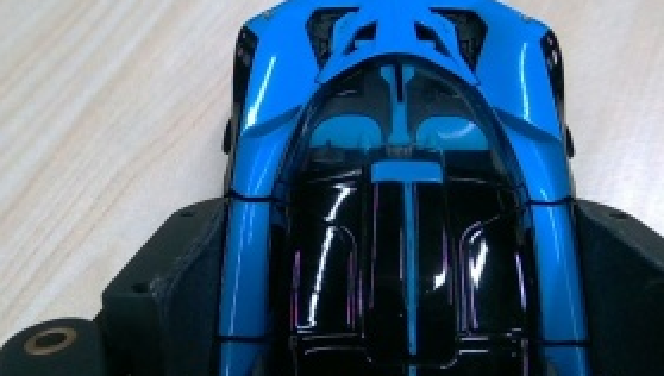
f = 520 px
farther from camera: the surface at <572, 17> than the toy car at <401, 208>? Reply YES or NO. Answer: YES
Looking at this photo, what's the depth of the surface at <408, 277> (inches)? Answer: I'd say 3.0 inches.
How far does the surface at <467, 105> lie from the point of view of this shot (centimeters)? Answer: 8.7 centimeters.
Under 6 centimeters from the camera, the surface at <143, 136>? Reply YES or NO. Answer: NO
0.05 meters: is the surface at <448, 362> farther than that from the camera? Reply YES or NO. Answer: YES
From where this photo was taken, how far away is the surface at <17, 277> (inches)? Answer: 5.0 inches or so.
